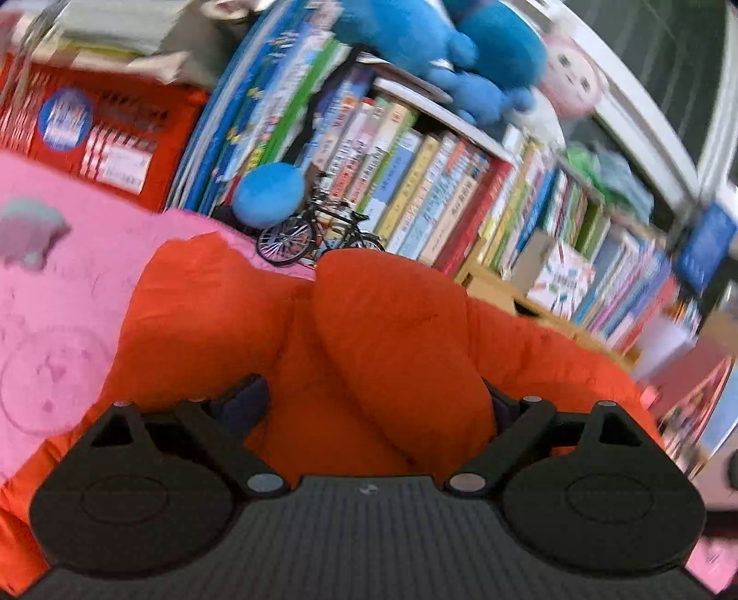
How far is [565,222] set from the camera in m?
0.486

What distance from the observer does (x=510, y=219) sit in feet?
1.546

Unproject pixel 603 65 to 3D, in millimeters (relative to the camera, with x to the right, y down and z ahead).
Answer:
(462, -458, 436)

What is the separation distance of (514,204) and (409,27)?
28.9cm

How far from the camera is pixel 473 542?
0.045 meters

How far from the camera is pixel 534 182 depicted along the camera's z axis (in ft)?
1.479

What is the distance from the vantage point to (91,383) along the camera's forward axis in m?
0.122

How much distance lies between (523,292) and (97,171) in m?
0.567

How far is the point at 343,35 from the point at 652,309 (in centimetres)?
74.1

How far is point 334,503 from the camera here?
0.178 feet

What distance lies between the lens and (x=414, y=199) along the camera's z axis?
421mm

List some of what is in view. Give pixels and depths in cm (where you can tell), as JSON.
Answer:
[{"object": "pink bedspread", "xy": [69, 300]}, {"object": "red box", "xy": [106, 124], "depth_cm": 25.9}, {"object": "toy bicycle", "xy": [313, 230], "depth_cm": 35.8}, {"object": "blue ball", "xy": [270, 194], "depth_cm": 31.7}, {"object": "puffy orange jacket", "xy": [392, 323]}, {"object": "crowded bookshelf", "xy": [438, 194], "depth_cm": 41.8}]

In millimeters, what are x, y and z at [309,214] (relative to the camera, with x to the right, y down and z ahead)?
(-63, -93, 365)

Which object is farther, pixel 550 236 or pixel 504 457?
pixel 550 236

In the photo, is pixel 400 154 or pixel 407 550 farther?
pixel 400 154

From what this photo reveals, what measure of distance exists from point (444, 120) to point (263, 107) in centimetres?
20.7

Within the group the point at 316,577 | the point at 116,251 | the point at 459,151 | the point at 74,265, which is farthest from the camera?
the point at 459,151

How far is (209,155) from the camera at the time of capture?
31.7 centimetres
